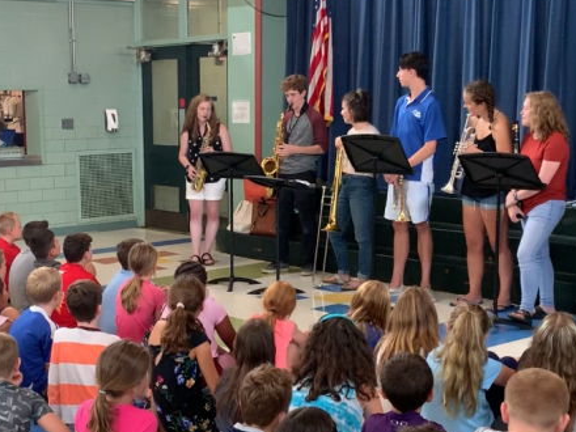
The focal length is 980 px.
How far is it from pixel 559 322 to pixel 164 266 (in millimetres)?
5806

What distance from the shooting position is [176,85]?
1151 cm

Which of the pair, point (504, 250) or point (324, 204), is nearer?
point (504, 250)

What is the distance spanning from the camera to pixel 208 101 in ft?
30.4

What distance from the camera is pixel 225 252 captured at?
9993mm

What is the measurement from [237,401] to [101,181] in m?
8.69

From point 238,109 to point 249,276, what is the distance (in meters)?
2.18

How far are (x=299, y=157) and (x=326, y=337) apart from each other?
5.50 meters

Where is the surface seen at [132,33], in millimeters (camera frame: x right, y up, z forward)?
(-1894, 2227, 11900)

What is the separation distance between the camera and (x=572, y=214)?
7403mm

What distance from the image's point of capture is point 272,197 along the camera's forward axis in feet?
30.2

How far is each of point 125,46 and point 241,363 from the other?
28.4 ft

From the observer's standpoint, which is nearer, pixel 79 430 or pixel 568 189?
pixel 79 430

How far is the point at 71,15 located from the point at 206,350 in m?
7.95

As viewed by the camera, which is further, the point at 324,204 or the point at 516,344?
the point at 324,204

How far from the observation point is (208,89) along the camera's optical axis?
11093 mm

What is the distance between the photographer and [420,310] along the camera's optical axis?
4.01 metres

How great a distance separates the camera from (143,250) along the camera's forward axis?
5.01 metres

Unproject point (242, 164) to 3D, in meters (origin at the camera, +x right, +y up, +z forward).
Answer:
(-0.36, 0.41, 7.85)

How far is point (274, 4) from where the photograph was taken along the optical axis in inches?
394

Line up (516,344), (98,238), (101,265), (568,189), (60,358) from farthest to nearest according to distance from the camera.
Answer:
(98,238)
(101,265)
(568,189)
(516,344)
(60,358)

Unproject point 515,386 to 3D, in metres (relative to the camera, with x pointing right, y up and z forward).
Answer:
(0.65, -0.50, 2.88)

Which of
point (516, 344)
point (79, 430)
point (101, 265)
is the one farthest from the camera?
point (101, 265)
